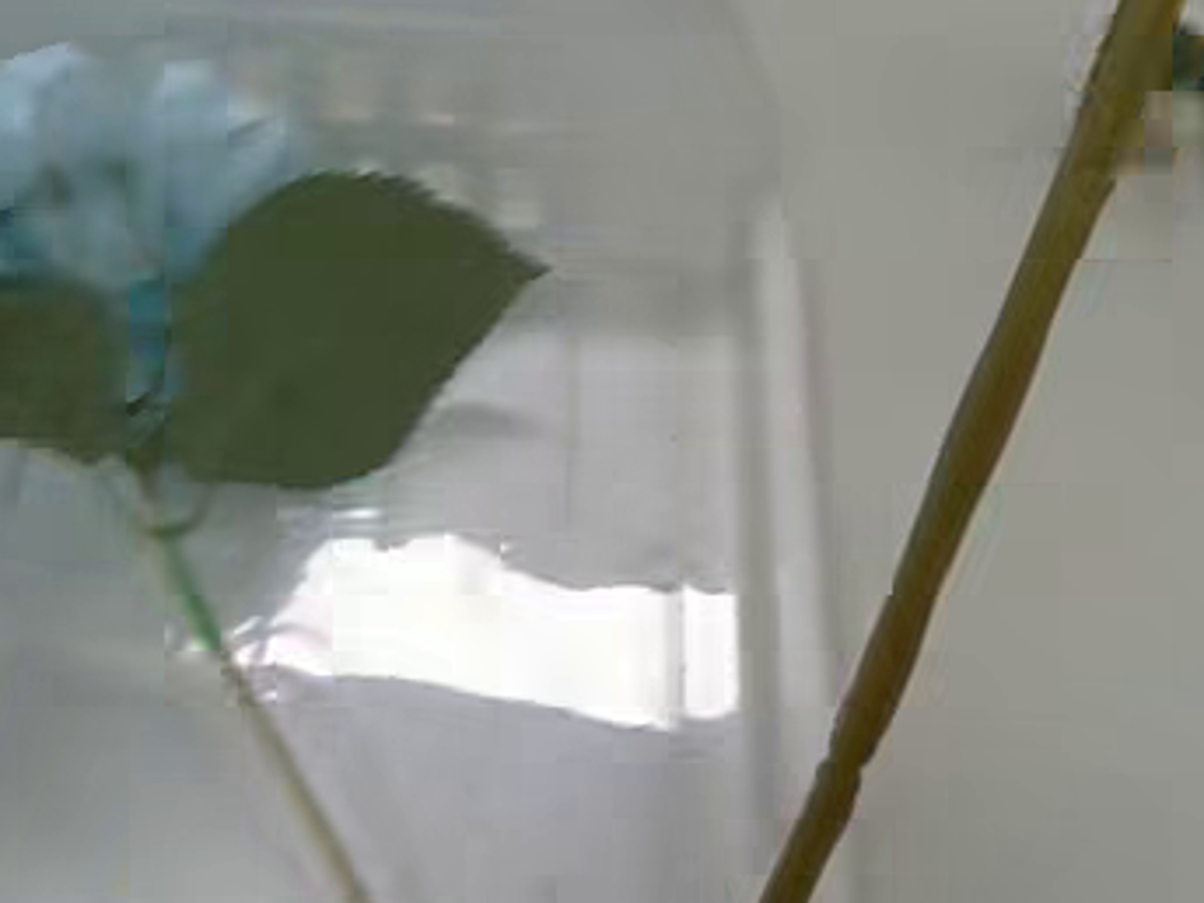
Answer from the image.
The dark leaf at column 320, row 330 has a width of 95 millimeters.
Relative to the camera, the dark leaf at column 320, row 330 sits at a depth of 370 millimeters.
